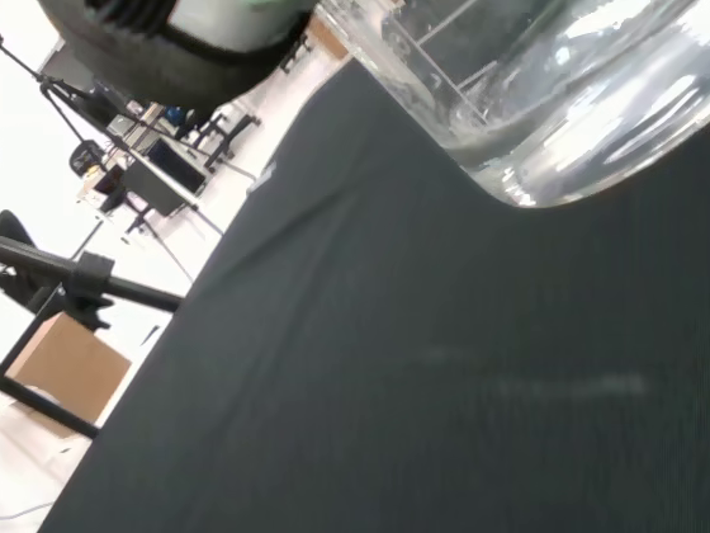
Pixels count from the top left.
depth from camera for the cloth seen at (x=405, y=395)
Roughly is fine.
30 centimeters.

